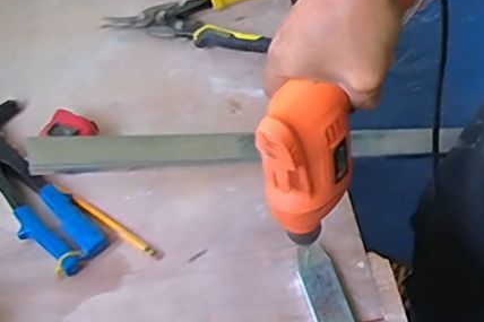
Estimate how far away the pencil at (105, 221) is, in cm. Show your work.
Opposite edges: (62, 187), (157, 257)
Physical size parallel to the image plane ≈ 12.8 cm
Size in the image = √((157 - 62)² + (257 - 187)²) = 118 px
Focal length ≈ 640 px
Distance = focal length × physical size / size in the image = 640 × 12.8 / 118 = 69.4 cm
